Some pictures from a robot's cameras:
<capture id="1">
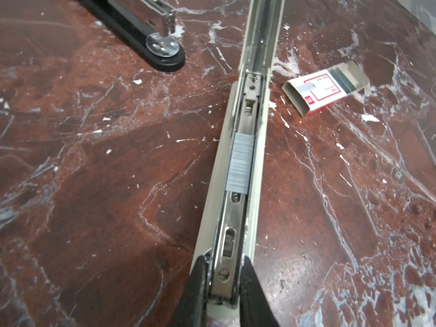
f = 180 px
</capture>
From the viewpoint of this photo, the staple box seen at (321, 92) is 20cm away.
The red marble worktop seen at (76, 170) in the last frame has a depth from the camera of 12cm.
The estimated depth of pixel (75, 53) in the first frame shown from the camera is 16cm.
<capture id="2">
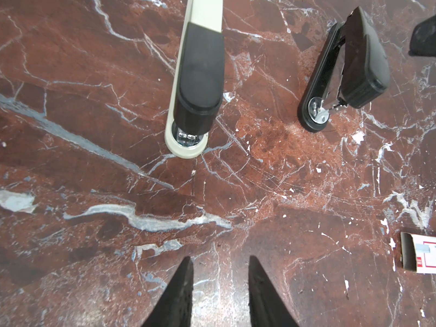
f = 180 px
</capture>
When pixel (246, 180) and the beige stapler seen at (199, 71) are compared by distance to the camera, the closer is the beige stapler seen at (199, 71).
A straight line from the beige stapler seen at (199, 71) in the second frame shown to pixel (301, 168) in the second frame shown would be 15cm long.
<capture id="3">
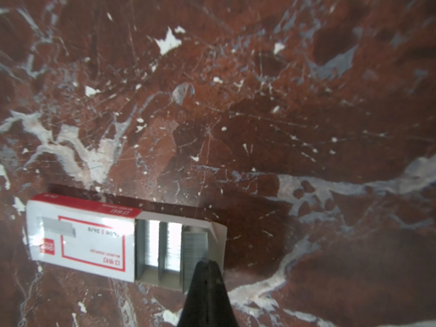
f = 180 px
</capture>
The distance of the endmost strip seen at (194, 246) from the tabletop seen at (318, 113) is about 8cm.
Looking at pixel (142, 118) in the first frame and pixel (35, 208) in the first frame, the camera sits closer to pixel (35, 208) in the first frame.
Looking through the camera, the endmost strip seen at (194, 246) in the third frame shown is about 9cm away.
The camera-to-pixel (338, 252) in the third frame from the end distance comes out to 14cm.
